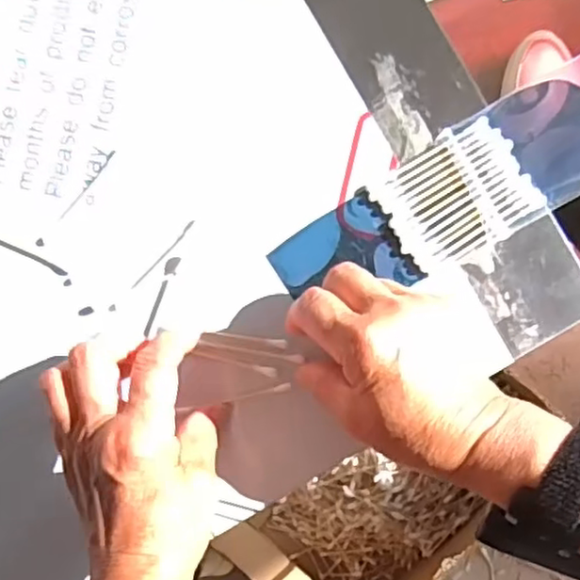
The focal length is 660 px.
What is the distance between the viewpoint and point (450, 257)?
1.201 ft

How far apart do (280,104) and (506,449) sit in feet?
0.76

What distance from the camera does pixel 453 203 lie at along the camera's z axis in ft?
1.20

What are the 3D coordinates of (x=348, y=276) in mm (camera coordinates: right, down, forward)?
(32, -4, 336)

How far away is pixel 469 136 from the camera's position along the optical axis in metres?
0.37

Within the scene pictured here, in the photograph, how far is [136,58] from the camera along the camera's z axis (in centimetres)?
41.2

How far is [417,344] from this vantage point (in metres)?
0.31

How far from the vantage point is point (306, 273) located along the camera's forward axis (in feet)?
1.25

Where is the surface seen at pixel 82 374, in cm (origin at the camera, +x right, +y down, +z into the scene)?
(-9.9, 4.4, 33.3)

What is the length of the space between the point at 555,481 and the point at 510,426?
0.114ft

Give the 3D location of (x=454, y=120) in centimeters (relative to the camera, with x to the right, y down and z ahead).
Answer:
(9.3, -9.0, 37.5)

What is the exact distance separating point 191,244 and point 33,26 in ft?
0.50

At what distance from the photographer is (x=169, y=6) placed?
41.0 cm

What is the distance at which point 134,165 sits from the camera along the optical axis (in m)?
0.41

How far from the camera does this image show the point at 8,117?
422 millimetres

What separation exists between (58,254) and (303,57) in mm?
179
